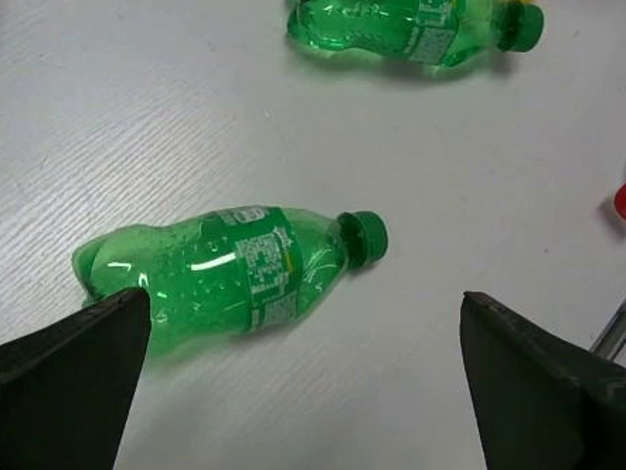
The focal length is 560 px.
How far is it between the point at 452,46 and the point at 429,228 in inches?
4.39

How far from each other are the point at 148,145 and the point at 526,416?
26.0 centimetres

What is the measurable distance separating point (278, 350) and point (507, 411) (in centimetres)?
21.0

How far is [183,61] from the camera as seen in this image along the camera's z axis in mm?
322

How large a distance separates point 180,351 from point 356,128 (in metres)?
0.169

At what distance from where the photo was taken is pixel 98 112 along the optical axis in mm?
303

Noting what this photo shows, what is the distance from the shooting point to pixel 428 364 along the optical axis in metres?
0.332

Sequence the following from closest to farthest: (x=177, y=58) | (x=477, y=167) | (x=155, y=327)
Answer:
1. (x=155, y=327)
2. (x=177, y=58)
3. (x=477, y=167)

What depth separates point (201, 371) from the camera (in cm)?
29.4

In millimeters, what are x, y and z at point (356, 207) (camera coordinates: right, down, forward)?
(26, -17, 336)

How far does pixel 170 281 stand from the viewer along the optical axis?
242 mm

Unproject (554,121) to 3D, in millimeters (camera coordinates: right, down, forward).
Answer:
(172, -81, 392)

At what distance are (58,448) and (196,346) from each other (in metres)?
0.195

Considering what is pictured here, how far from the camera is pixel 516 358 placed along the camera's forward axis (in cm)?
10.2

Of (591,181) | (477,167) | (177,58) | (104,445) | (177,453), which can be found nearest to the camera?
(104,445)

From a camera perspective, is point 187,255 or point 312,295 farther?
point 312,295

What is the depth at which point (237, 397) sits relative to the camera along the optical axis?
0.297 m

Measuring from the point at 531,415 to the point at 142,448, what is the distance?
0.235 m

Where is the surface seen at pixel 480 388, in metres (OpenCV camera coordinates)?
(0.038, 0.035, 0.126)

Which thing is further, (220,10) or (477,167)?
(477,167)

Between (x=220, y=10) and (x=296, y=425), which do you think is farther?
(x=220, y=10)

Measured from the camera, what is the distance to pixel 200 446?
0.287 meters

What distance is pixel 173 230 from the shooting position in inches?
10.10
